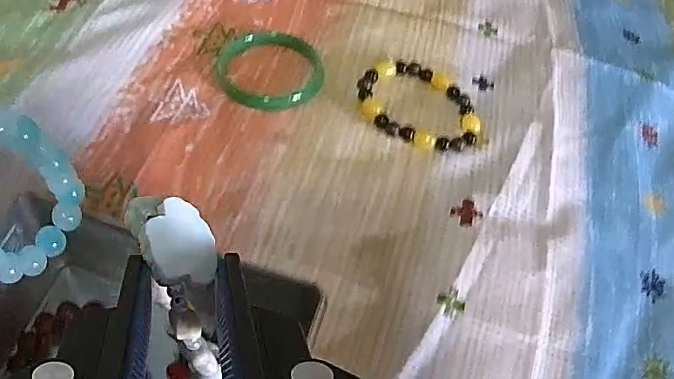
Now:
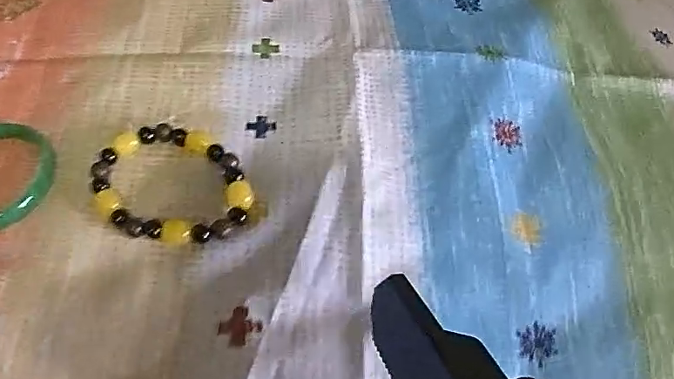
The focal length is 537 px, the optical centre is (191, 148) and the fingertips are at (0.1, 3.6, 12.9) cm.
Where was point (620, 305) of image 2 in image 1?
out of view
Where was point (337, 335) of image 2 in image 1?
[530, 236]
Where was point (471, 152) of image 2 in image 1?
[624, 141]
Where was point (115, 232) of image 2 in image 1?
[376, 130]
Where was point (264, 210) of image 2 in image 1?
[486, 139]
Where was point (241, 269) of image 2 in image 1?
[468, 176]
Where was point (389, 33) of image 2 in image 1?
[576, 41]
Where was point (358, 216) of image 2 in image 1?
[548, 161]
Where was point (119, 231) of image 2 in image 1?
[380, 130]
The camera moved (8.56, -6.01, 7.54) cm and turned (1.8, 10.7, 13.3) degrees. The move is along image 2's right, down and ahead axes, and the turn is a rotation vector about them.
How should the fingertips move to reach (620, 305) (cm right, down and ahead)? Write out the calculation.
In image 1: out of view, so can't triangulate
Estimated depth ~ 19.2 cm
Right of the camera ~ 21.1 cm
Down from the camera ~ 7.7 cm
From the fingertips = (right, down, depth) - fingertips = (21.1, 7.7, 19.2) - (0.1, 3.6, 12.9) = (21.0, 4.1, 6.3) cm
Would closing now pinch that exact spot? no
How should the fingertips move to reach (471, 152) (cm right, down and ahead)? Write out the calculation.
In image 1: (624, 141)
Lens distortion: too large to triangulate
Estimated depth ~ 25.7 cm
Right of the camera ~ 14.9 cm
Down from the camera ~ 0.3 cm
From the fingertips = (right, down, depth) - fingertips = (14.9, 0.3, 25.7) - (0.1, 3.6, 12.9) = (14.8, -3.3, 12.8) cm
Would closing now pinch that exact spot? no
